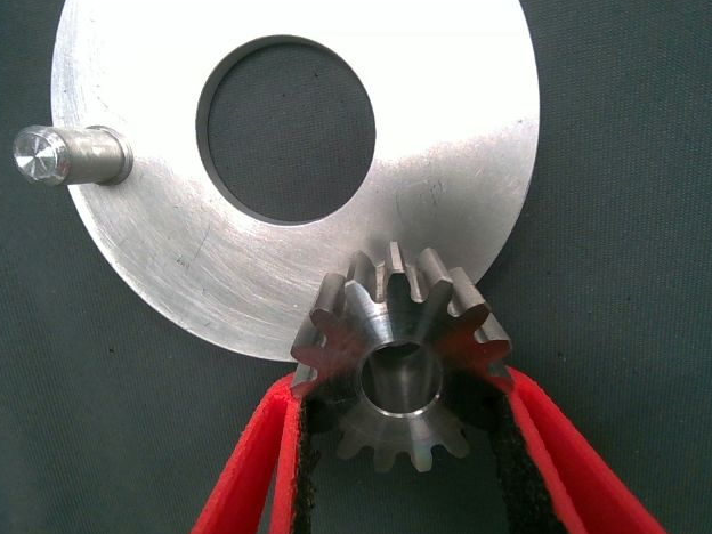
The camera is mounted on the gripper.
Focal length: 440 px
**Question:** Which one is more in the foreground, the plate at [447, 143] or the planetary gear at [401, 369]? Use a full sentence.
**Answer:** From the camera's viewpoint, the closer of the plate at [447, 143] and the planetary gear at [401, 369] is the planetary gear.

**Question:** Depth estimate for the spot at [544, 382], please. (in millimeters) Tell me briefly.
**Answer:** The spot at [544, 382] sits 136 mm from the camera.

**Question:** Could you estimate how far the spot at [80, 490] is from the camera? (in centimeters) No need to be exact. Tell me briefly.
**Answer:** The spot at [80, 490] sits 16 cm from the camera.

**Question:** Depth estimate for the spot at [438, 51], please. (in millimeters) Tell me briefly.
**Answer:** The spot at [438, 51] is at a depth of 109 mm.

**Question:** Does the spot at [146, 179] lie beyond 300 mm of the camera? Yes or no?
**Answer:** no

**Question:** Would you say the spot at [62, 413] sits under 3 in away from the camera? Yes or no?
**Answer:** no

